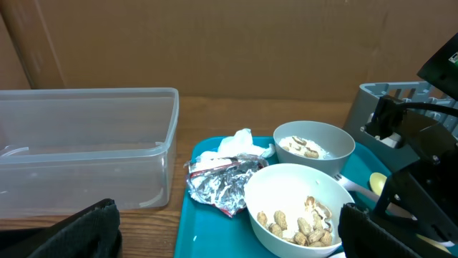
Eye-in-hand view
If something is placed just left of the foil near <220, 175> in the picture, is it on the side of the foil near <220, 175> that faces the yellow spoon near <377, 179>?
no
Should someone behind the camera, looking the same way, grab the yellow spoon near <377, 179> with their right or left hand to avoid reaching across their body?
right
